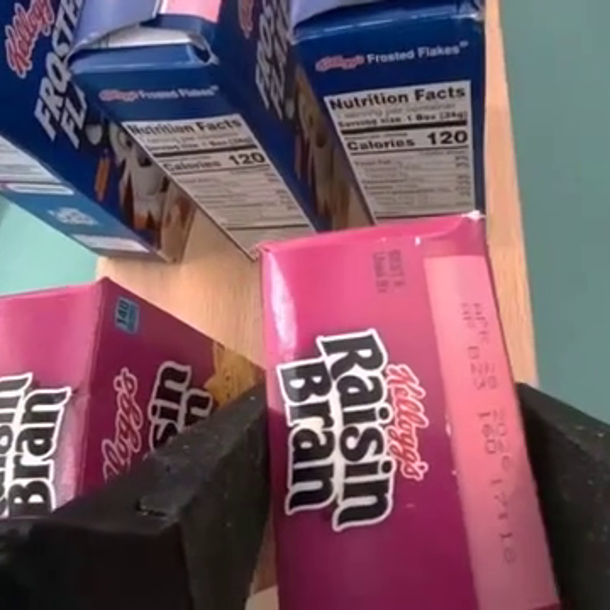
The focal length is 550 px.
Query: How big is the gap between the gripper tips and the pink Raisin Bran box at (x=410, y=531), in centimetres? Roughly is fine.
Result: 3
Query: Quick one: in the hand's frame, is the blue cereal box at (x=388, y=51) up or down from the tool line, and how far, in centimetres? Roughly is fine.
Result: up 7
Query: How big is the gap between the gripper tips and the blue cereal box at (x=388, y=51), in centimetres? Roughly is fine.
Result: 8
